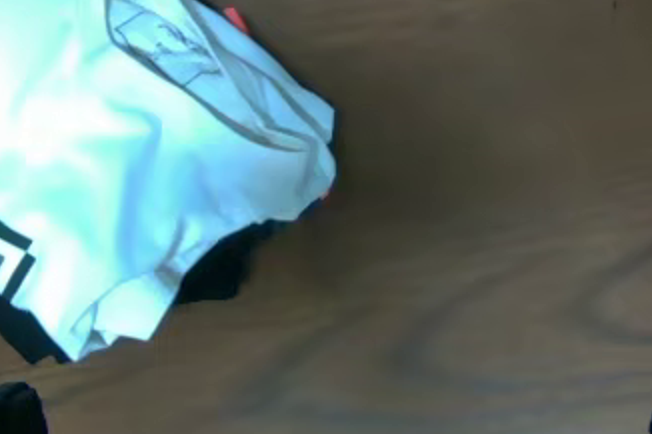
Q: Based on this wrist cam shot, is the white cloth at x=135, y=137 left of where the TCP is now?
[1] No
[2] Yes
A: 2
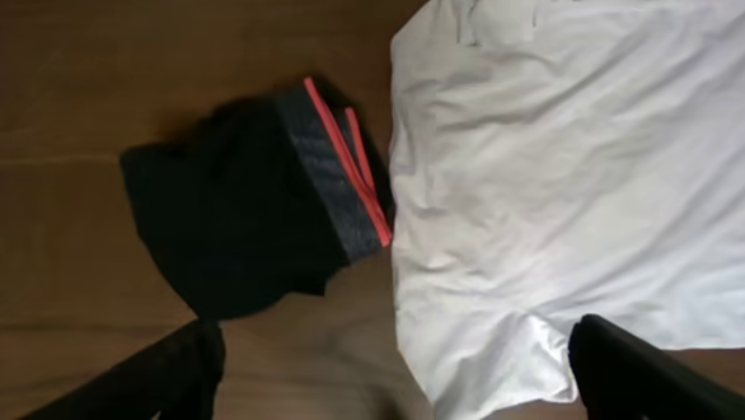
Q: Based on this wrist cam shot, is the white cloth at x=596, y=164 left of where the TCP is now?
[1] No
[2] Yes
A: 1
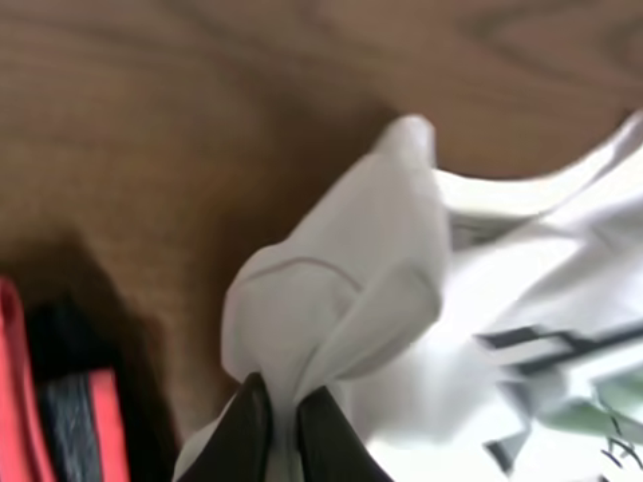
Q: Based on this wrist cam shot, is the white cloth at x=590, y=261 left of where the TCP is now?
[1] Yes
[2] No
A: 2
